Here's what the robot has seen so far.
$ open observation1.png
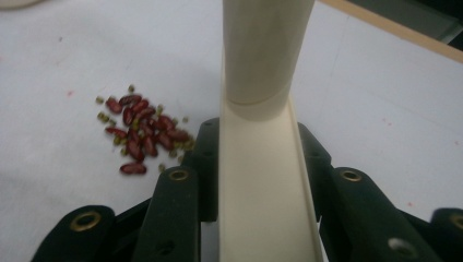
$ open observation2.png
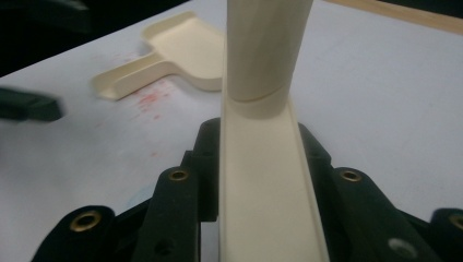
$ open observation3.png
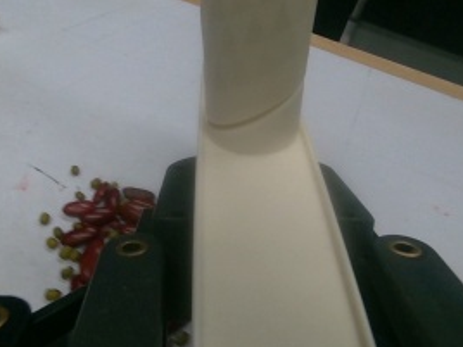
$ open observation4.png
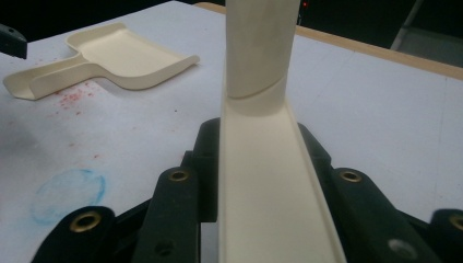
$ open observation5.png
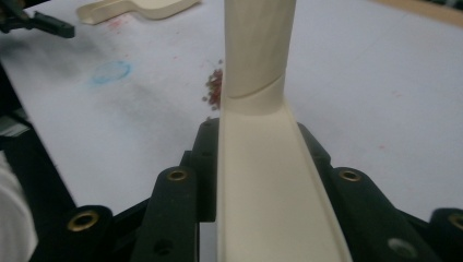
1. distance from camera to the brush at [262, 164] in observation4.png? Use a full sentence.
The brush at [262, 164] in observation4.png has a depth from the camera of 8.0 cm.
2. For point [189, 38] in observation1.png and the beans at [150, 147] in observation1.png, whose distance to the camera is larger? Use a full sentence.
Of point [189, 38] in observation1.png and the beans at [150, 147] in observation1.png, the more distant from the viewpoint is point [189, 38] in observation1.png.
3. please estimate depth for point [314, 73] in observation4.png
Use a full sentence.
Point [314, 73] in observation4.png appears at a camera distance of 30.8 cm.
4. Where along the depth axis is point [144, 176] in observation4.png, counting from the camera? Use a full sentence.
Point [144, 176] in observation4.png is at a depth of 18.5 cm.
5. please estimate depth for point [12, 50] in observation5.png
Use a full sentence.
The distance from the camera to point [12, 50] in observation5.png is 35.9 cm.
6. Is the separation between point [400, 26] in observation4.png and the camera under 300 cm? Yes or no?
yes
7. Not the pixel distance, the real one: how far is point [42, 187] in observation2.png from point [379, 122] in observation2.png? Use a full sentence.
The 3D distance between point [42, 187] in observation2.png and point [379, 122] in observation2.png comes to 28.8 cm.
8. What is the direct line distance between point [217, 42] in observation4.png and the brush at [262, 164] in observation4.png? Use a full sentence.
Taking depth into account, point [217, 42] in observation4.png and the brush at [262, 164] in observation4.png are 33.2 cm apart.
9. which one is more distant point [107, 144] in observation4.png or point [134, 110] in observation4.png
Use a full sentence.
Between point [134, 110] in observation4.png and point [107, 144] in observation4.png, the one that lies farther from the camera is point [134, 110] in observation4.png.
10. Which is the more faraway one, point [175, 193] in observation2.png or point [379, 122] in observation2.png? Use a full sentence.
Comparing point [175, 193] in observation2.png with point [379, 122] in observation2.png, the object at greater depth is point [379, 122] in observation2.png.
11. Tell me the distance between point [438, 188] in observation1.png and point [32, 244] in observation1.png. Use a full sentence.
The real-world distance between point [438, 188] in observation1.png and point [32, 244] in observation1.png is approximately 28.2 cm.
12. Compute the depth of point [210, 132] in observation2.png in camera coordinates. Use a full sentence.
Along the camera's viewing axis, point [210, 132] in observation2.png is 9.6 cm out.
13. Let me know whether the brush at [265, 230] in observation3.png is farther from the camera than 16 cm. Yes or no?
no
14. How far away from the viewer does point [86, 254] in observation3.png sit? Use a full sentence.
By my estimate, point [86, 254] in observation3.png is 15.1 cm from the camera.
